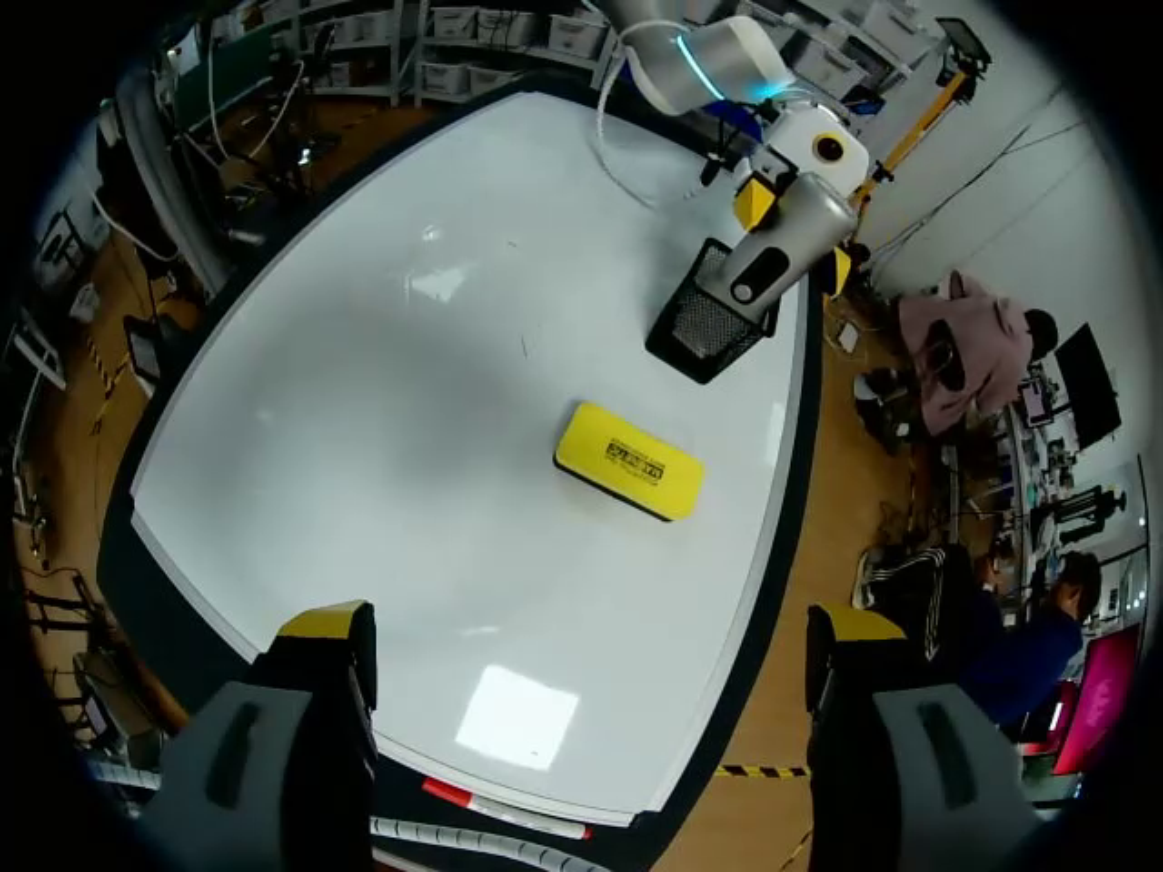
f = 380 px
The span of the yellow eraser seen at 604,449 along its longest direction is 0.109 meters.
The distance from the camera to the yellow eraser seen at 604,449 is 0.273 meters.
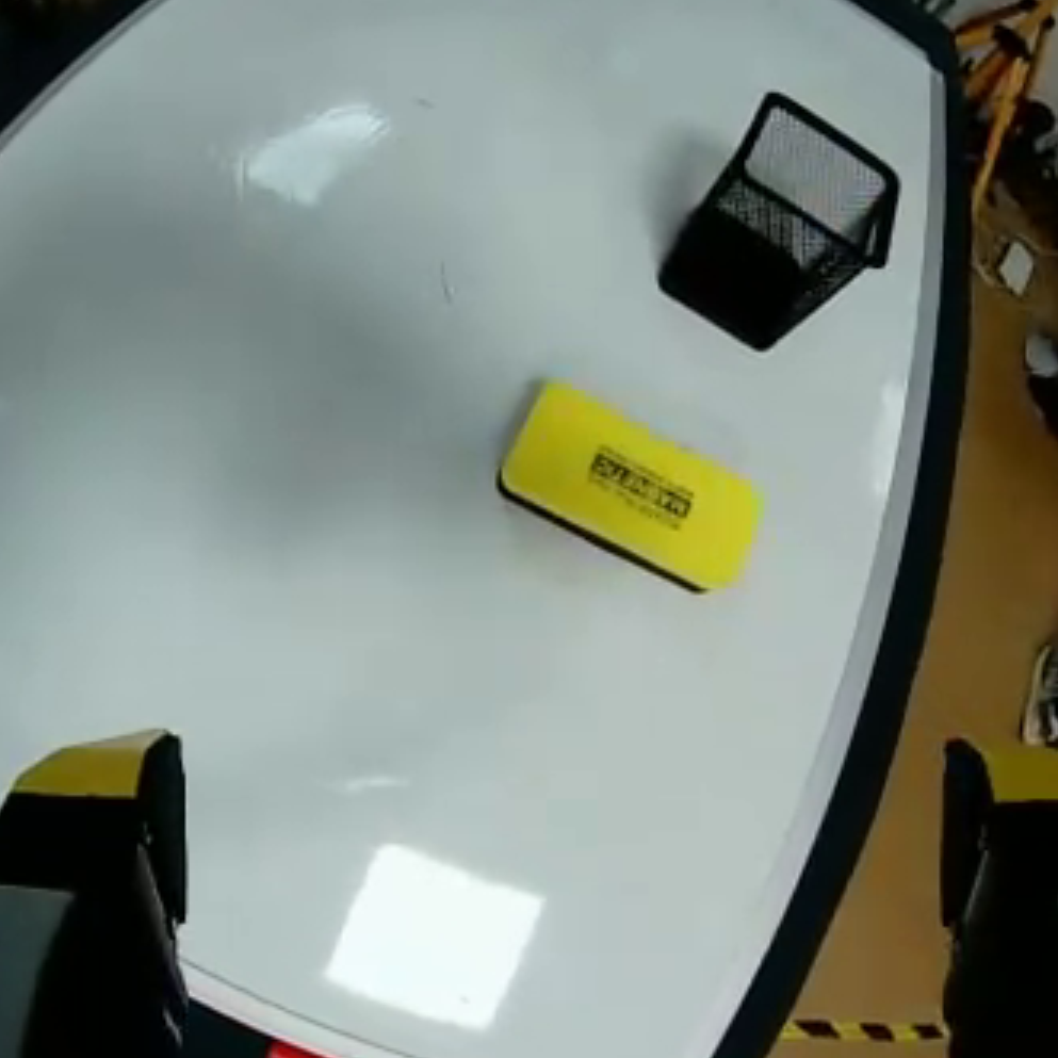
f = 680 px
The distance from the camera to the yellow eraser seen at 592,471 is 0.273 meters.
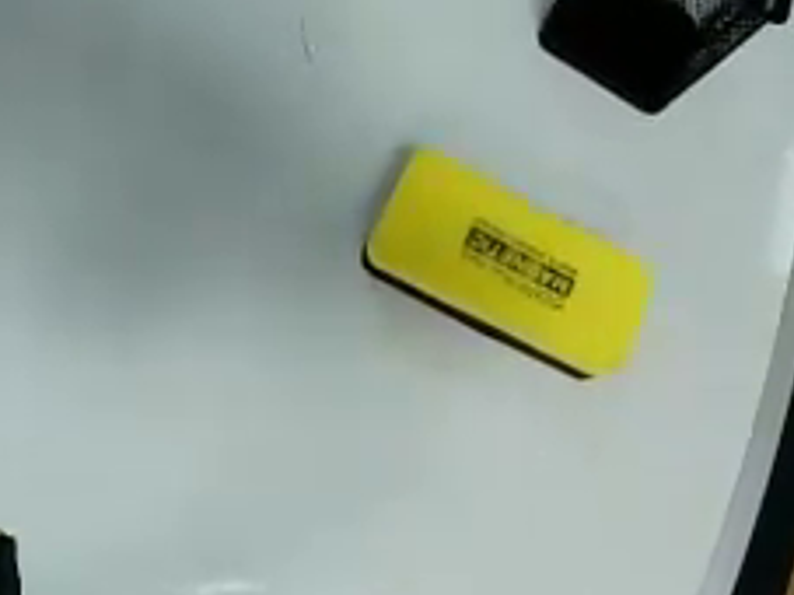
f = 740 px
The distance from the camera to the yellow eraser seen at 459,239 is 0.273 meters.
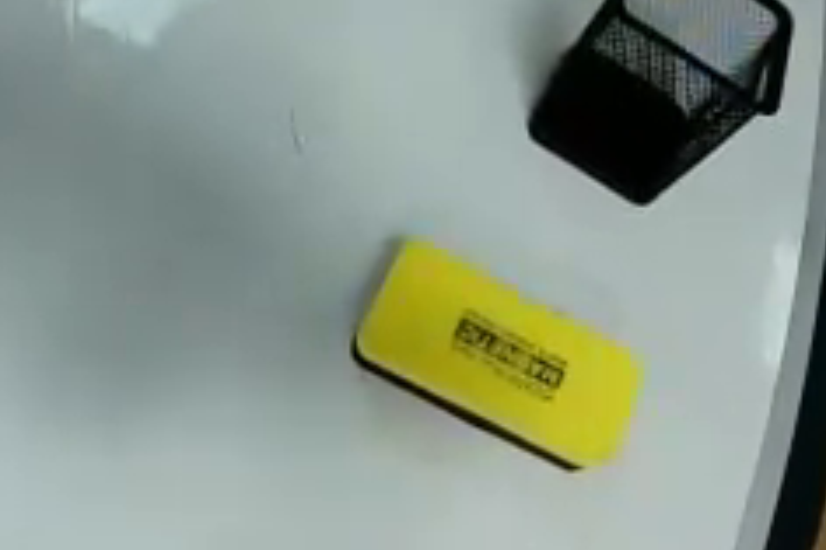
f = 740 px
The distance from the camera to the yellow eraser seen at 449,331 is 0.273 meters.
